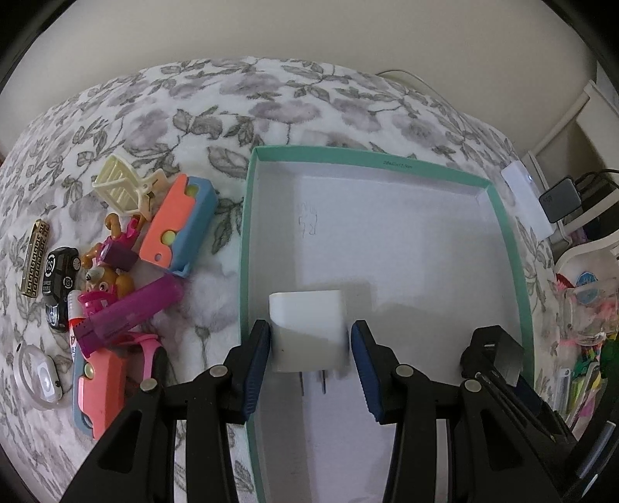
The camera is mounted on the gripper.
What's the z-distance of the point at (462, 108) from the camera (centimeters)?
Answer:
30.0 cm.
What distance separates the white charger near (306, 321) from the point at (161, 190) (centimeters)?
Answer:
14.2 cm.
Would you say the white charger near (306, 321) or the tray near (387, 163) is farther from the camera?
Answer:
The tray.
How far is the point at (344, 174) from me, looking through this camera (centimeters)?
Answer:
18.1 cm.
